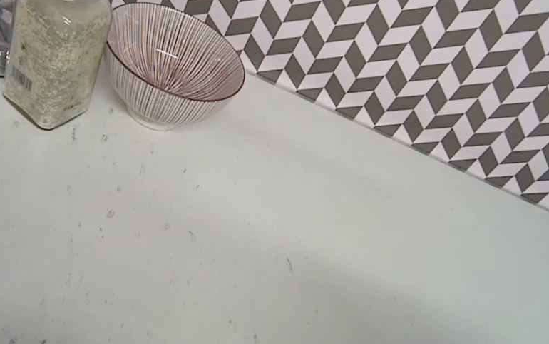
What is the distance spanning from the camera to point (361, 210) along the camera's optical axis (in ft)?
1.469

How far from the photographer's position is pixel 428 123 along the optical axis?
58.6 centimetres

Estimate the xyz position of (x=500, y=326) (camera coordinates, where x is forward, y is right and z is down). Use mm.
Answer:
(435, 173, 113)

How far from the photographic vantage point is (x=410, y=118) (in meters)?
0.581

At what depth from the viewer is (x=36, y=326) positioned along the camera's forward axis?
23.3 centimetres

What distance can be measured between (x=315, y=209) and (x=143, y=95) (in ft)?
0.558

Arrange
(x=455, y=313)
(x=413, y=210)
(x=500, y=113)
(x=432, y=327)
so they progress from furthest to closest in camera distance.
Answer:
1. (x=500, y=113)
2. (x=413, y=210)
3. (x=455, y=313)
4. (x=432, y=327)

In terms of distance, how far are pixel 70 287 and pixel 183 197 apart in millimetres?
112

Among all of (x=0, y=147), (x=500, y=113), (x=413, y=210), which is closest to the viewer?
(x=0, y=147)

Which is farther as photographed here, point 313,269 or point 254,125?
point 254,125

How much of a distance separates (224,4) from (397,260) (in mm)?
279

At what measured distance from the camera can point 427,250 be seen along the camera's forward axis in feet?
1.494

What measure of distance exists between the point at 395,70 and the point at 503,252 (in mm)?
194

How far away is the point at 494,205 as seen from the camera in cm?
57.3

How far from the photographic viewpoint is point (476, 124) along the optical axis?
590 mm

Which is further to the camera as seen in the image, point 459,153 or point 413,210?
point 459,153

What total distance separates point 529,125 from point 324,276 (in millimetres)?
350

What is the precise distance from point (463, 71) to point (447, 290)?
23.1cm

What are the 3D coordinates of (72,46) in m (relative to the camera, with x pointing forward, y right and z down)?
(0.278, -0.126, -0.073)

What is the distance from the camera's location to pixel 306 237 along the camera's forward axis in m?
0.387

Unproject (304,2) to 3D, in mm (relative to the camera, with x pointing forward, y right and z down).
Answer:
(492, 28, -161)

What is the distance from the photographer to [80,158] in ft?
1.047

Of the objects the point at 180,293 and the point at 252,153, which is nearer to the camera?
the point at 180,293
